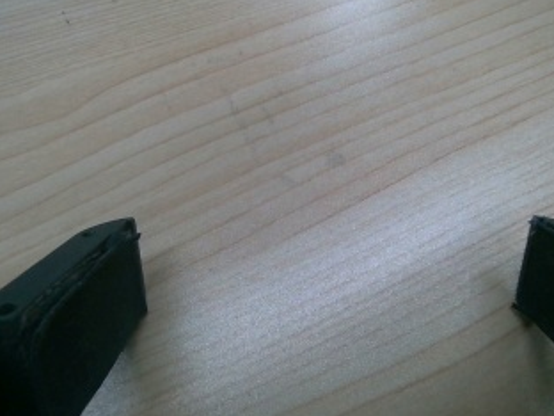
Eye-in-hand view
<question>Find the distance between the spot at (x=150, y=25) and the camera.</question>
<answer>Roughly 14 centimetres.</answer>
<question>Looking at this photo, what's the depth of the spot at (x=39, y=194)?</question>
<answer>I'd say 11 centimetres.</answer>
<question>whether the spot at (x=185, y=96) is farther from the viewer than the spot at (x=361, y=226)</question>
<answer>yes</answer>
